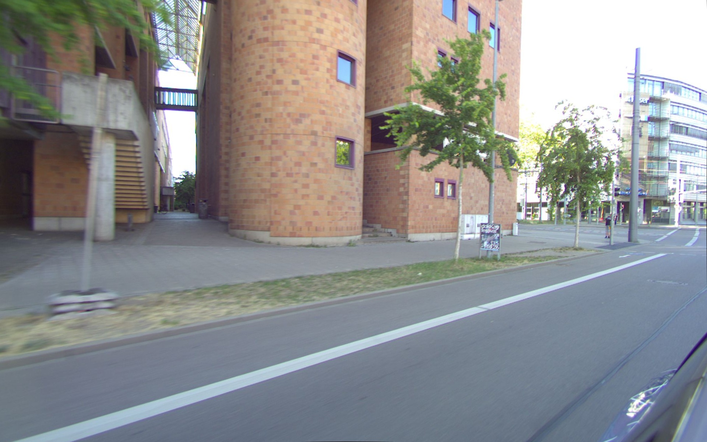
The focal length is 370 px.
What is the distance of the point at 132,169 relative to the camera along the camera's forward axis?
14.3 meters

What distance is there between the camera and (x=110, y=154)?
11797 mm

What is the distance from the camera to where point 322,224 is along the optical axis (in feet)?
46.9

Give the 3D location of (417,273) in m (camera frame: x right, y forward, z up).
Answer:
(1.75, 9.31, -1.39)

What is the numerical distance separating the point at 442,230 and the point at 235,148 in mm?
11283

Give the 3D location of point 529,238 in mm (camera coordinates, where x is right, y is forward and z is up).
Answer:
(10621, 21441, -1199)

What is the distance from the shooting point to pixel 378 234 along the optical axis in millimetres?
17835

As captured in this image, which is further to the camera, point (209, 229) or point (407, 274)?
point (209, 229)

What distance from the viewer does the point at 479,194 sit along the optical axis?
2210 centimetres

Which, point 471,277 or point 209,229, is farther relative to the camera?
point 209,229

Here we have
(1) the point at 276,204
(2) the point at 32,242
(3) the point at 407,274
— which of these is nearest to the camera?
(3) the point at 407,274

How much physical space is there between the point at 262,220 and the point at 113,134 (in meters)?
5.60

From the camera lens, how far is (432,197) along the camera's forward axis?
18908mm

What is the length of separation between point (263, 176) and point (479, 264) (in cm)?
836

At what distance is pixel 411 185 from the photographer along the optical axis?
58.4ft

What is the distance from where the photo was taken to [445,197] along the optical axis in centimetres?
1971

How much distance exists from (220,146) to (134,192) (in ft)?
17.2

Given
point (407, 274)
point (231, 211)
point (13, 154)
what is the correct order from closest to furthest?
1. point (407, 274)
2. point (231, 211)
3. point (13, 154)

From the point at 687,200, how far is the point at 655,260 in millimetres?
72722

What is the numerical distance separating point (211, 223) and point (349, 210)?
7517mm

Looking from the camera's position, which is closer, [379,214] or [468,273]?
[468,273]

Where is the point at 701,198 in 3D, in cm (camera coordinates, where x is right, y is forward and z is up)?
(6368, 6593, 321)

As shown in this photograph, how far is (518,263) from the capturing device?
443 inches
